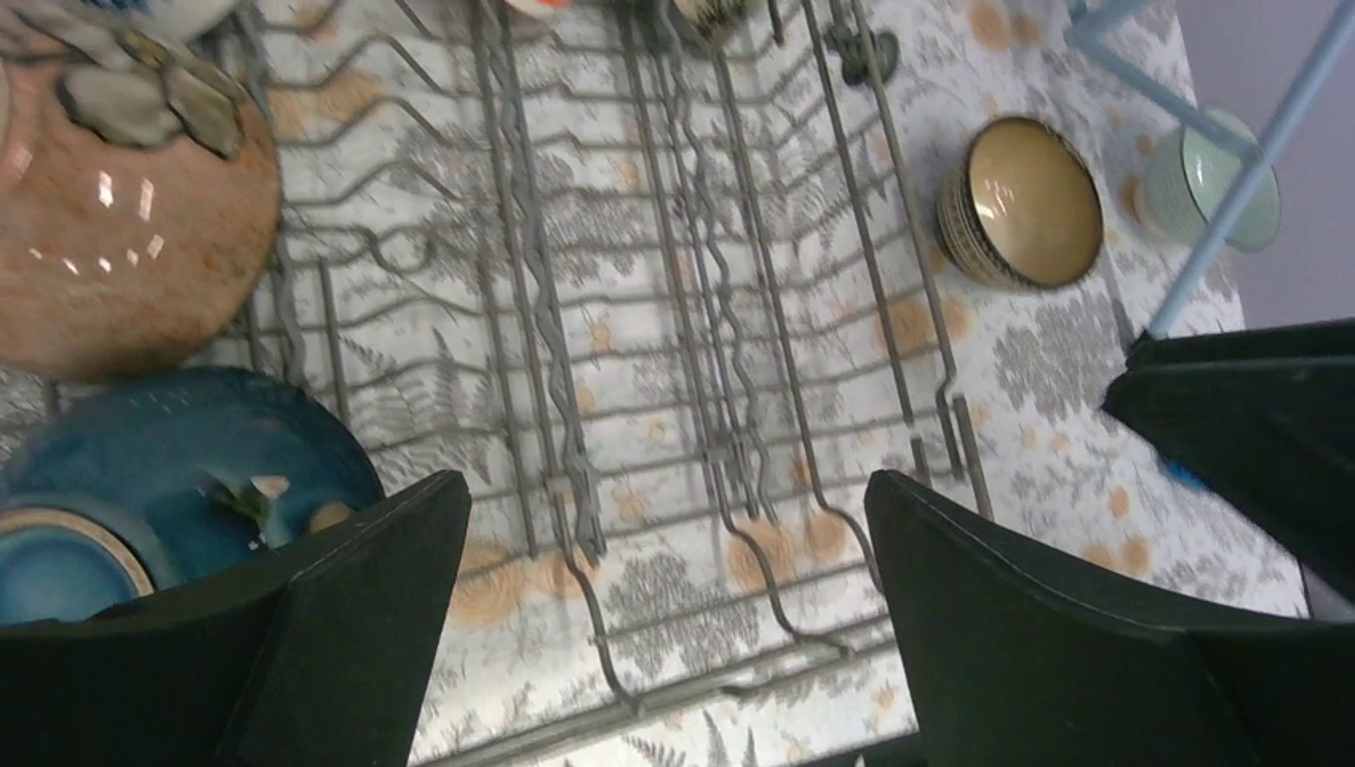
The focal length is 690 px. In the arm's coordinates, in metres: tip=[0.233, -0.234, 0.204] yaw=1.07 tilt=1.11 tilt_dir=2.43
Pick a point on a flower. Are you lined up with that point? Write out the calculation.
Flower: pixel (143, 91)
Going straight down, the gripper lands at: (510, 503)
Error right in the image ≈ -0.134 m
Error up in the image ≈ 0.117 m
Image right, in the arm's axes = (cos(yaw), sin(yaw)) = (cos(1.07), sin(1.07)) = (0.480, 0.877)
Image up, in the arm's axes = (-sin(yaw), cos(yaw)) = (-0.877, 0.480)
Move = error right × image right + error up × image up = -0.134 × (0.480, 0.877) + 0.117 × (-0.877, 0.480) = (-0.167, -0.061) m
New position = tip + move = (0.233, -0.234) + (-0.167, -0.061) = (0.066, -0.295) m
Distance to move = √((-0.167)² + (-0.061)²) = 0.178 m
Lined up (within 0.02 m)? 0.178 ≥ 0.02, so no
